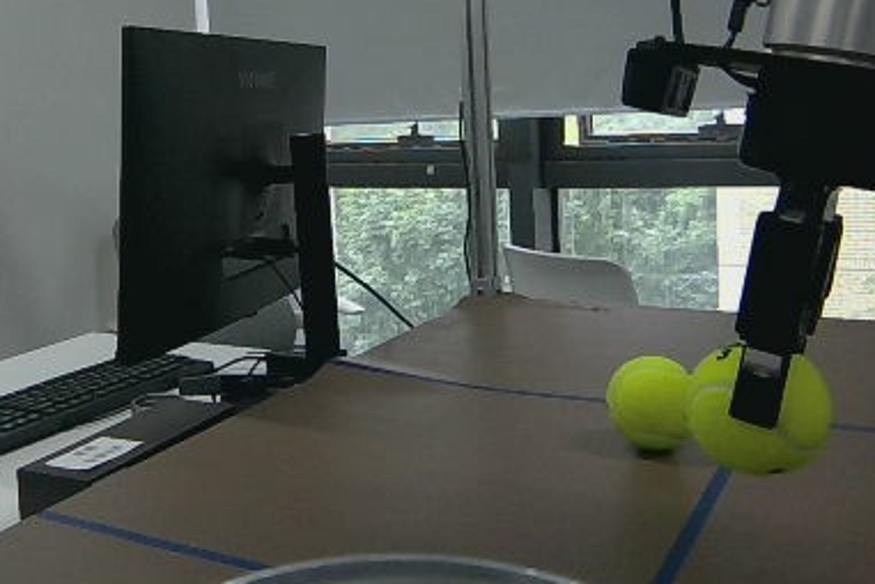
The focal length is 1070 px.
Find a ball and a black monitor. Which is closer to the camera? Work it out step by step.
Ball: at (646, 394), depth: about 78.2 cm
Black monitor: at (223, 159), depth: about 115.0 cm
Compare the depths: 78.2 < 115.0
Closer: ball
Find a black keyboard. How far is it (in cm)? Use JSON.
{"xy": [24, 417], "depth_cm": 124.3}
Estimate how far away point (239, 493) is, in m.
0.748
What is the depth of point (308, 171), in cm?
120.5
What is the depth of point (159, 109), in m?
1.021
